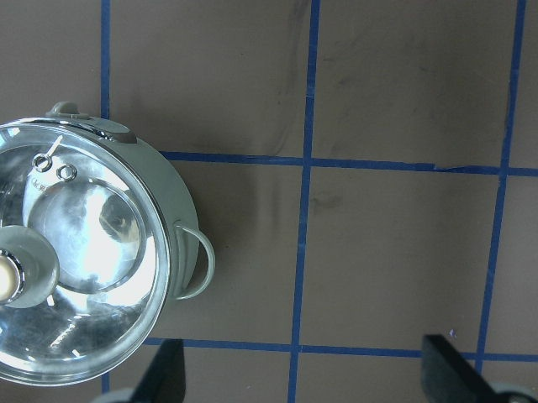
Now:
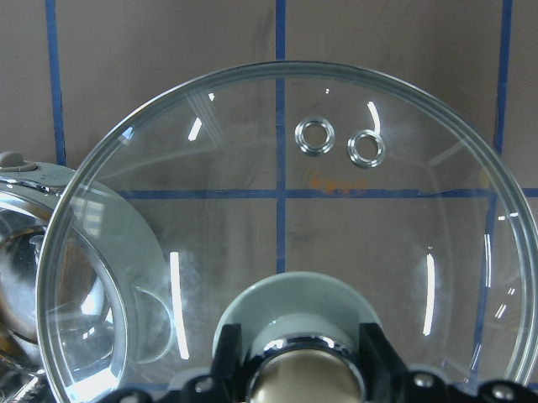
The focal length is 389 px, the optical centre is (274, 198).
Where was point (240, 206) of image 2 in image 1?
[268, 171]
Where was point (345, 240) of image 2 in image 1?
[364, 209]
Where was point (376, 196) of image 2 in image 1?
[394, 168]
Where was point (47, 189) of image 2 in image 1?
[102, 133]
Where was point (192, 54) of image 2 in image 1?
[233, 28]
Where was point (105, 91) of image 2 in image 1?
[150, 57]
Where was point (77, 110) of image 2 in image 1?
[123, 74]
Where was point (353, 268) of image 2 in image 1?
[370, 235]
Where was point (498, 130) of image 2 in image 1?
[509, 113]
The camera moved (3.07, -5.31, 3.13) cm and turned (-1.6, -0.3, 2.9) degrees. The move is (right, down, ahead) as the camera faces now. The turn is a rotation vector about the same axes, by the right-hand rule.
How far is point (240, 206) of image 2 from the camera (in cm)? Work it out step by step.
Match in image 1: (268, 171)
Lens distortion: small
With the camera's turn undone = (268, 171) rotated by (1.6, 0.3, -2.9) degrees = (268, 160)
Shift in y = 160 - 206 = -46 px
Pixels from centre = 160 - 198 = -38 px
Depth = (focal length * move down - pixels from centre * move ahead) / shift = (389 * (-5.31) - (-38) * 3.13) / (-46) = (-2065.59 - (-118.94)) / (-46) = -1946.65 / (-46) = 42.3 cm
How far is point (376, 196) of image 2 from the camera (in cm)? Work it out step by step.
Match in image 1: (394, 168)
Lens distortion: small
With the camera's turn undone = (394, 168) rotated by (1.6, 0.3, -2.9) degrees = (395, 151)
Shift in y = 151 - 196 = -45 px
Pixels from centre = 151 - 198 = -47 px
Depth = (focal length * move down - pixels from centre * move ahead) / shift = (389 * (-5.31) - (-47) * 3.13) / (-45) = (-2065.59 - (-147.11)) / (-45) = -1918.48 / (-45) = 42.6 cm
